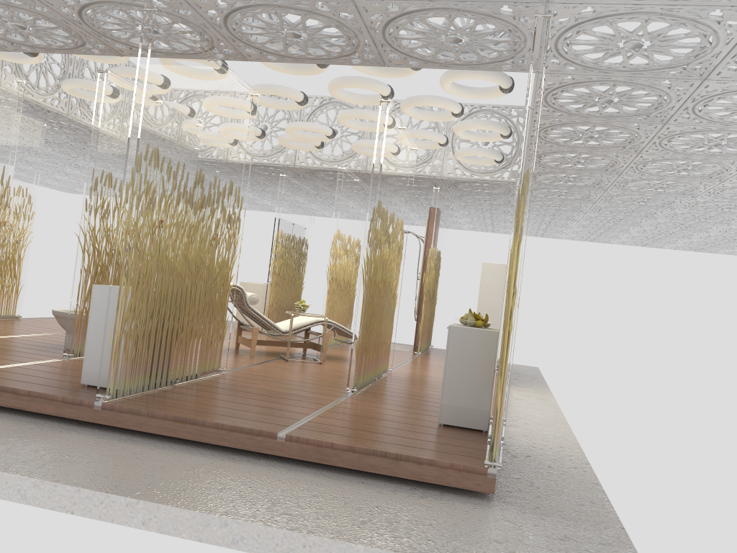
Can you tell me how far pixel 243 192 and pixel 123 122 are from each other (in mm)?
1370

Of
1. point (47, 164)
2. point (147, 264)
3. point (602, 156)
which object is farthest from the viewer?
point (47, 164)

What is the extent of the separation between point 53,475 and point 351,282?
286 inches

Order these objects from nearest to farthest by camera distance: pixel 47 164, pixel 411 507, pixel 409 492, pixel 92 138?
pixel 411 507 → pixel 409 492 → pixel 92 138 → pixel 47 164

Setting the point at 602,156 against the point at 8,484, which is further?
the point at 602,156

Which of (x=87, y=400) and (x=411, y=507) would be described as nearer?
(x=411, y=507)

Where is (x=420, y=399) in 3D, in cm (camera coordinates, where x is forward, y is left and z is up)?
(565, -46, -109)

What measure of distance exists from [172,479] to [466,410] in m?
2.15

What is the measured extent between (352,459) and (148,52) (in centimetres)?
289

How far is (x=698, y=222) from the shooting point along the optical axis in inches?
453

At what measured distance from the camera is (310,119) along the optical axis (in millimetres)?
10617

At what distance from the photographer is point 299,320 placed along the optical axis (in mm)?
7884

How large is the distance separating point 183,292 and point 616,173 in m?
5.98

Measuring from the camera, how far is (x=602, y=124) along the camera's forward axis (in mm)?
6265

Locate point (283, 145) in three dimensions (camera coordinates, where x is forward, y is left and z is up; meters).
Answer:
(10.01, 1.33, 2.05)

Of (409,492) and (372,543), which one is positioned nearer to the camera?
(372,543)

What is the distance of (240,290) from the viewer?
285 inches

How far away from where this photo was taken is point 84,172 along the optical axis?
47.3 feet

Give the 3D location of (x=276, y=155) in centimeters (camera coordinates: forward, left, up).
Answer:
(1072, 155, 202)

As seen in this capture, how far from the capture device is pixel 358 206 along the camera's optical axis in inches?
400

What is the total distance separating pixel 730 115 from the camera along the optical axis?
5.58m

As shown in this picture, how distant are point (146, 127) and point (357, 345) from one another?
2.54 metres

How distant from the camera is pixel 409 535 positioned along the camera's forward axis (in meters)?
2.90
